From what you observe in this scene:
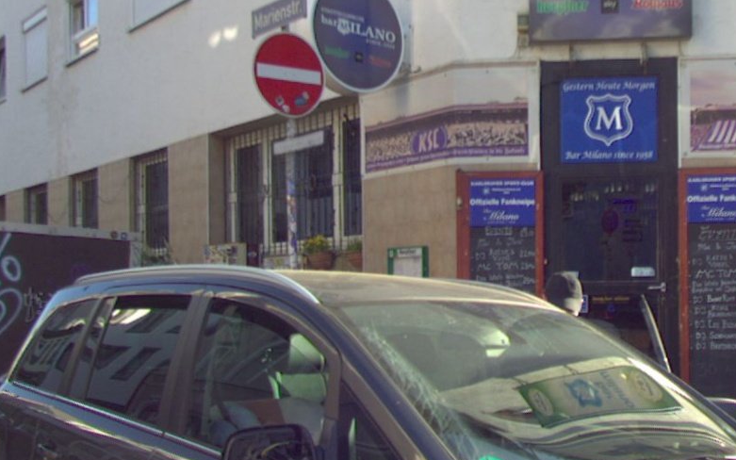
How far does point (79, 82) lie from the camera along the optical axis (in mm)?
15679

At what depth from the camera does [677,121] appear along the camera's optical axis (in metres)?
7.76

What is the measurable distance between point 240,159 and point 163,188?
2479 mm

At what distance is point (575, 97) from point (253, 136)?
185 inches

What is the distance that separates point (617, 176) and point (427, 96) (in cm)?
181

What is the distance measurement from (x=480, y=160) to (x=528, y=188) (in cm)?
48

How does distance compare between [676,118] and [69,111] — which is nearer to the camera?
[676,118]

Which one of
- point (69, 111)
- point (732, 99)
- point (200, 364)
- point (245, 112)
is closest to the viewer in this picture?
point (200, 364)

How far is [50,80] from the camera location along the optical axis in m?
16.8

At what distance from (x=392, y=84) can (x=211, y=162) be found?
391 cm

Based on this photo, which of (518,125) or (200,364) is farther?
(518,125)

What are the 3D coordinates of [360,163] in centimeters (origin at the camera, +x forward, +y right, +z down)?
(927, -5, -62)

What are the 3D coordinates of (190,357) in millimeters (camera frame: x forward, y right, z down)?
(3072, -564, 402)

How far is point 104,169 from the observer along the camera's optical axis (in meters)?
14.8

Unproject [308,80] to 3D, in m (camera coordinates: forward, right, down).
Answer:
(7.04, -0.41, -1.06)

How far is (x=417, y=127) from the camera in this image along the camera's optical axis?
27.9 feet

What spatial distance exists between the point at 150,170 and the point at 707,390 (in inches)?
472

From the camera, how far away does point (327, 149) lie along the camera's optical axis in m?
15.4

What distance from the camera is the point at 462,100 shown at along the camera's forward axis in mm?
8098

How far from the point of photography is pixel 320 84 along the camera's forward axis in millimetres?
7103

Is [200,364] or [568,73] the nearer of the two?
[200,364]

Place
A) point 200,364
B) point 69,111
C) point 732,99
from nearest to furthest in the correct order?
point 200,364, point 732,99, point 69,111

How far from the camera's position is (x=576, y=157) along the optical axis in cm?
795
